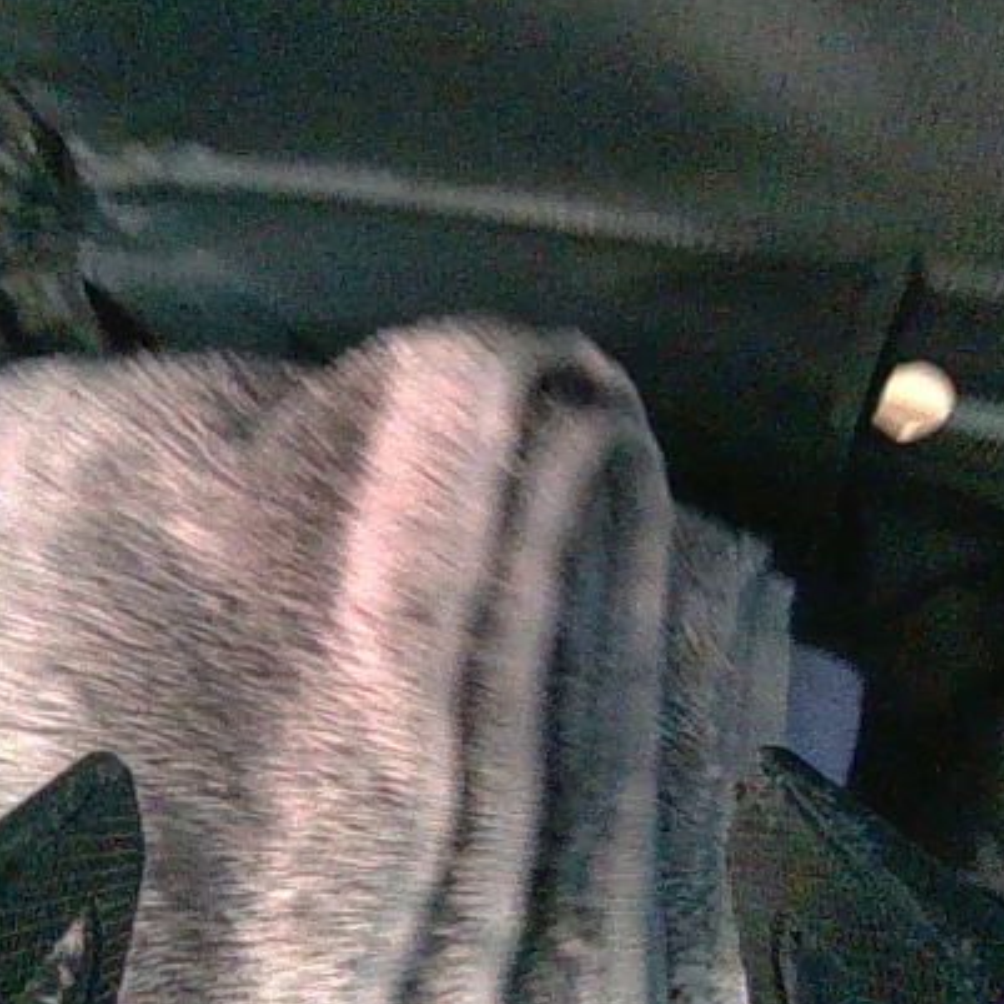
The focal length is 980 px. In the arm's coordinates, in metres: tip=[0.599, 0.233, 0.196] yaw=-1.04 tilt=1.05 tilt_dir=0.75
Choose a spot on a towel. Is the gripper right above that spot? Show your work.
Towel: pixel (293, 623)
Where the gripper would land: (501, 835)
Error right in the image ≈ -0.026 m
Error up in the image ≈ 0.028 m
Image right, in the arm's axes = (cos(yaw), sin(yaw)) = (cos(-1.04), sin(-1.04)) = (0.506, -0.862)
Image up, in the arm's axes = (-sin(yaw), cos(yaw)) = (0.862, 0.506)
Move = error right × image right + error up × image up = -0.026 × (0.506, -0.862) + 0.028 × (0.862, 0.506) = (0.011, 0.037) m
Target = tip + move = (0.599, 0.233) + (0.011, 0.037) = (0.610, 0.270) m
Length of the move = √(0.011² + 0.037²) = 0.039 m
Lined up (within 0.02 m)? 0.039 ≥ 0.02, so no
